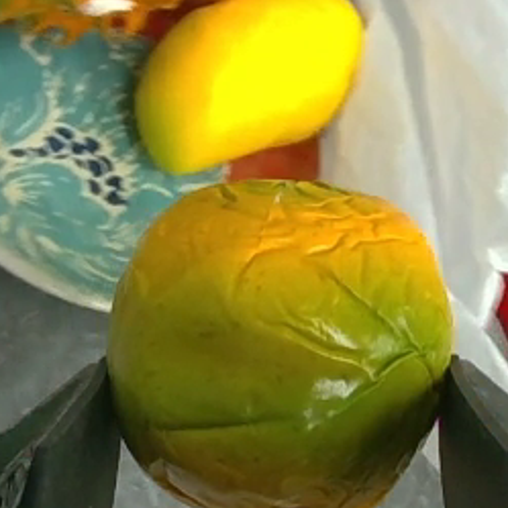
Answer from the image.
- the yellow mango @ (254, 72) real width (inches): 2.3
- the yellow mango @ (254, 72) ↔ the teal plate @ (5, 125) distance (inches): 3.6
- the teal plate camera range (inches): 10.9
